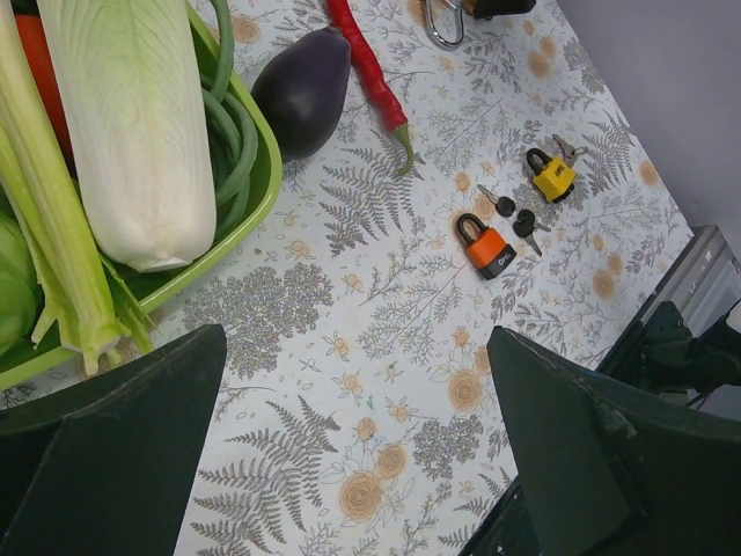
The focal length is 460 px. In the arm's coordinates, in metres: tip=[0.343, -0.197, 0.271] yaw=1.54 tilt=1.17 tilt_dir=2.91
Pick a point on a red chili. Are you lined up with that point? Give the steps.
Red chili: pixel (366, 64)
Where the gripper would land, going straight down: (226, 371)
Offset right in the picture ≈ 0.110 m
Offset up in the picture ≈ 0.311 m
Picture right, in the arm's axes = (cos(yaw), sin(yaw)) = (cos(1.54), sin(1.54)) = (0.031, 1.000)
Picture up, in the arm's axes = (-sin(yaw), cos(yaw)) = (-1.000, 0.031)
Move = offset right × picture right + offset up × picture up = 0.110 × (0.031, 1.000) + 0.311 × (-1.000, 0.031) = (-0.308, 0.120) m
New position = tip + move = (0.343, -0.197) + (-0.308, 0.120) = (0.035, -0.077) m
Distance to move = √((-0.308)² + 0.120²) = 0.331 m
Lined up (within 0.02 m)? 0.331 ≥ 0.02, so no
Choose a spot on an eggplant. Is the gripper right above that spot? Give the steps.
Eggplant: pixel (299, 92)
Where the gripper would land, going straight down: (226, 371)
Offset right in the picture ≈ 0.026 m
Offset up in the picture ≈ 0.217 m
Picture right, in the arm's axes = (cos(yaw), sin(yaw)) = (cos(1.54), sin(1.54)) = (0.031, 1.000)
Picture up, in the arm's axes = (-sin(yaw), cos(yaw)) = (-1.000, 0.031)
Move = offset right × picture right + offset up × picture up = 0.026 × (0.031, 1.000) + 0.217 × (-1.000, 0.031) = (-0.216, 0.033) m
New position = tip + move = (0.343, -0.197) + (-0.216, 0.033) = (0.127, -0.164) m
Distance to move = √((-0.216)² + 0.033²) = 0.219 m
Lined up (within 0.02 m)? 0.219 ≥ 0.02, so no
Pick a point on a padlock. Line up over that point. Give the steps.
Padlock: pixel (490, 254)
Where the gripper would land, going straight down: (226, 371)
Offset right in the picture ≈ 0.257 m
Offset up in the picture ≈ 0.128 m
Picture right, in the arm's axes = (cos(yaw), sin(yaw)) = (cos(1.54), sin(1.54)) = (0.031, 1.000)
Picture up, in the arm's axes = (-sin(yaw), cos(yaw)) = (-1.000, 0.031)
Move = offset right × picture right + offset up × picture up = 0.257 × (0.031, 1.000) + 0.128 × (-1.000, 0.031) = (-0.120, 0.261) m
New position = tip + move = (0.343, -0.197) + (-0.120, 0.261) = (0.223, 0.064) m
Distance to move = √((-0.120)² + 0.261²) = 0.287 m
Lined up before moving (within 0.02 m)? 0.287 ≥ 0.02, so no
